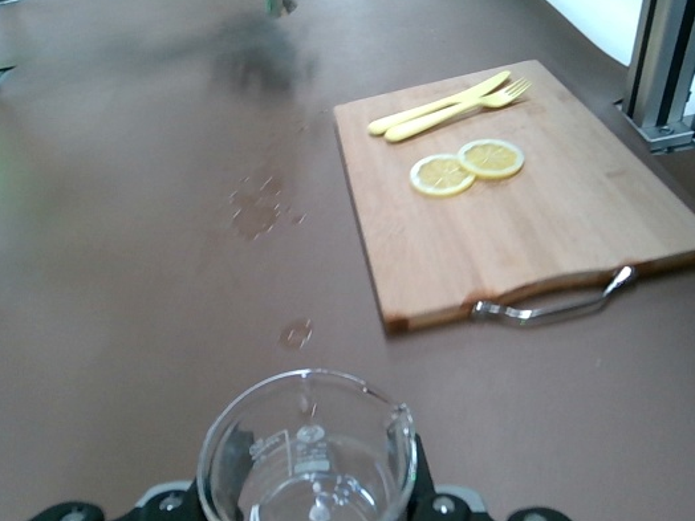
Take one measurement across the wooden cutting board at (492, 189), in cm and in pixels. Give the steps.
Real span ≈ 23.6 cm
Endpoints: (359, 221), (634, 156)
Apparent span = sqrt((634 - 359)^2 + (221 - 156)^2) = 283 px
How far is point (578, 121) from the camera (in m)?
0.477
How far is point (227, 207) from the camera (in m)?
0.514
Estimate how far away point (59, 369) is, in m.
0.400
